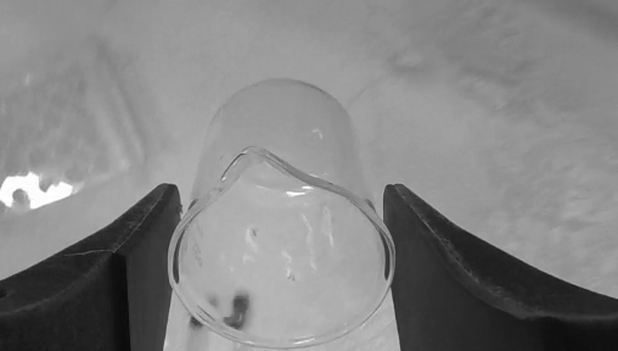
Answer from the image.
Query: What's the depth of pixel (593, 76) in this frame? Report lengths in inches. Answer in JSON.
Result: {"result_in": 14.2}
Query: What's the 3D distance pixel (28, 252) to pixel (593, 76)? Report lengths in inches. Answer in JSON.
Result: {"result_in": 16.3}
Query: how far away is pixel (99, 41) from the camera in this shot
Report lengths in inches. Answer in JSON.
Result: {"result_in": 13.8}
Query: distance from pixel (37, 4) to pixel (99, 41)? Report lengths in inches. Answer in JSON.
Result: {"result_in": 1.9}
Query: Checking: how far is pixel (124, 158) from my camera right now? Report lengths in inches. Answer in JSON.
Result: {"result_in": 14.3}
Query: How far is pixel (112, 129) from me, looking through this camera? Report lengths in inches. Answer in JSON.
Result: {"result_in": 14.2}
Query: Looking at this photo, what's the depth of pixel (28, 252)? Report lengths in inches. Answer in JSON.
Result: {"result_in": 14.8}
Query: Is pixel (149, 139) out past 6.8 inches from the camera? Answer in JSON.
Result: {"result": true}
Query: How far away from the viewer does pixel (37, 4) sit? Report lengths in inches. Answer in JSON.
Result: {"result_in": 13.5}
